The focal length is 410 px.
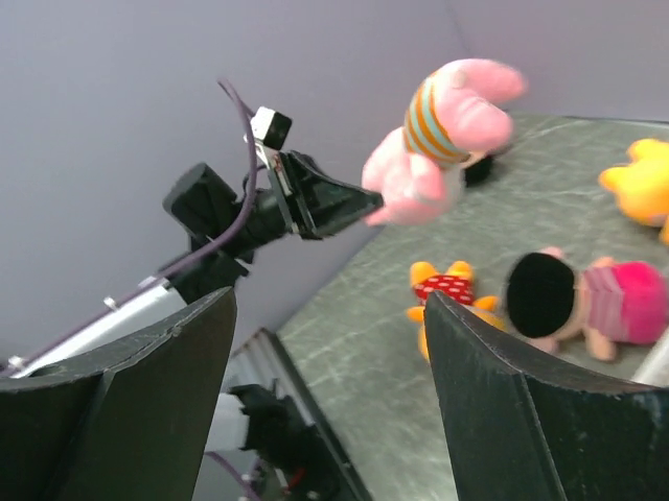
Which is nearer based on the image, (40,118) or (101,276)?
(40,118)

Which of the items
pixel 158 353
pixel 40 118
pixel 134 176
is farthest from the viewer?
pixel 134 176

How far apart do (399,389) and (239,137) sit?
0.493m

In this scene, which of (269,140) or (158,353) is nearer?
(158,353)

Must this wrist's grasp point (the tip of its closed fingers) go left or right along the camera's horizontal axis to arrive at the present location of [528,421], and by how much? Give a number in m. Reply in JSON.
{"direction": "right", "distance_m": 0.035}

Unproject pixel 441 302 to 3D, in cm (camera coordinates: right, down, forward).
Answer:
(3.0, 1.7, 12.6)

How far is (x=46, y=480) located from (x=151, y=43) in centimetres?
68.1

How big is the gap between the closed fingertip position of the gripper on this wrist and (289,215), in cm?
30.3

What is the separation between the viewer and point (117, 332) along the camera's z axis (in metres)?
0.423

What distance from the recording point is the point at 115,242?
679 mm

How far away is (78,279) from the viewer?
674 mm

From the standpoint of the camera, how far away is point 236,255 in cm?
49.4

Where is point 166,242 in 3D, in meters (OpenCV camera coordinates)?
(-0.308, -0.010, 0.717)

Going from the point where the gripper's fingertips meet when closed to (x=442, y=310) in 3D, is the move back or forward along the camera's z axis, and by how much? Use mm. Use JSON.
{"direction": "back", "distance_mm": 28}

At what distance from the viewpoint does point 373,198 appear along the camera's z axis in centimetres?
43.1

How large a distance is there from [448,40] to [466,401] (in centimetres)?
88.2

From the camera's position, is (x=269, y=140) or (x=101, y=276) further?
(x=101, y=276)

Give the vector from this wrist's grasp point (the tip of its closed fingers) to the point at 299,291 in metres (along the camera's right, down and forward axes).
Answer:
(-0.087, 0.075, 0.739)

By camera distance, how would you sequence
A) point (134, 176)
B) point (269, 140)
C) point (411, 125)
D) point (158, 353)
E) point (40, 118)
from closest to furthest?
point (158, 353)
point (411, 125)
point (269, 140)
point (40, 118)
point (134, 176)

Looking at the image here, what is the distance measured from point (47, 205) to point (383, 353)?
570 mm

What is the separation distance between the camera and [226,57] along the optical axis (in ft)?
2.146

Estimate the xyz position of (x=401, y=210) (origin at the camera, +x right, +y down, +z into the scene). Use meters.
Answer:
(0.057, -0.036, 0.395)

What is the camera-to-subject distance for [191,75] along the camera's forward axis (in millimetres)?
641

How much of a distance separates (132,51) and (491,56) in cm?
65.7

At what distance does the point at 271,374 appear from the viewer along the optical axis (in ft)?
2.571

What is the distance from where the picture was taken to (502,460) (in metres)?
0.075

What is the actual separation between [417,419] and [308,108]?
1.803 feet
